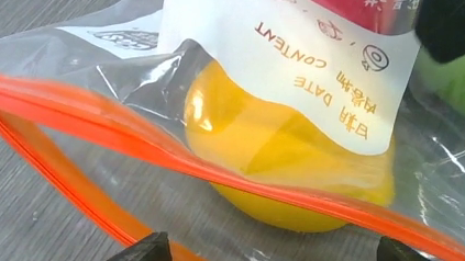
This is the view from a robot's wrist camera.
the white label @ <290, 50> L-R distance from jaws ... Right by 0.6 centimetres
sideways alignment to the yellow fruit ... Left by 0.4 centimetres
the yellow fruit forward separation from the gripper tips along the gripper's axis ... 1.3 centimetres
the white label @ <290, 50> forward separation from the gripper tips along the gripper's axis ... 3.4 centimetres
